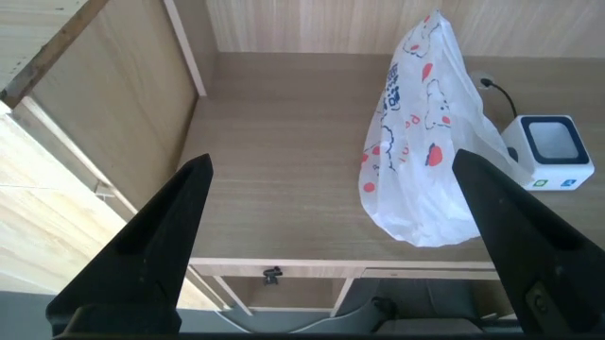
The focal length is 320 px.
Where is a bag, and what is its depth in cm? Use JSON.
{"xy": [429, 123], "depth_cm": 39.9}
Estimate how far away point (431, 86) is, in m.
0.412
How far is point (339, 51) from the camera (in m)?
0.689
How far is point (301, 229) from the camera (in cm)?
46.3
